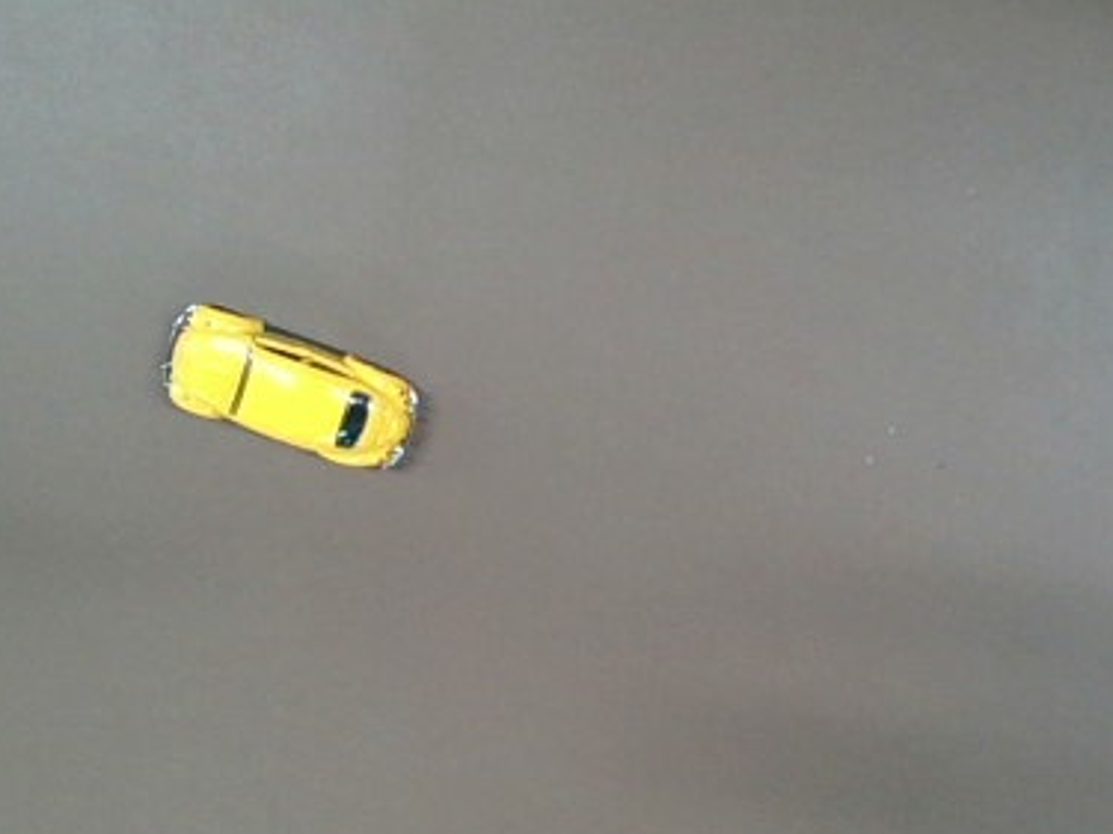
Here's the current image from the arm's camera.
**Question:** Estimate the yellow beetle car @ (247, 372)'s real width, not how big it looks in the image. [m] Digits only.
**Answer:** 0.047

**Question:** How long is the yellow beetle car @ (247, 372) from one end to the other in m? Digits only.
**Answer:** 0.110

